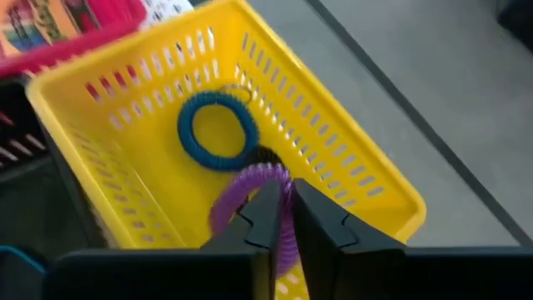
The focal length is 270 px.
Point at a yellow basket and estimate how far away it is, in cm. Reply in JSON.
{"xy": [350, 167], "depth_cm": 14.9}
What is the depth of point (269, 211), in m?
0.076
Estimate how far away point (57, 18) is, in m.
0.177
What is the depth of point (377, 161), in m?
0.134
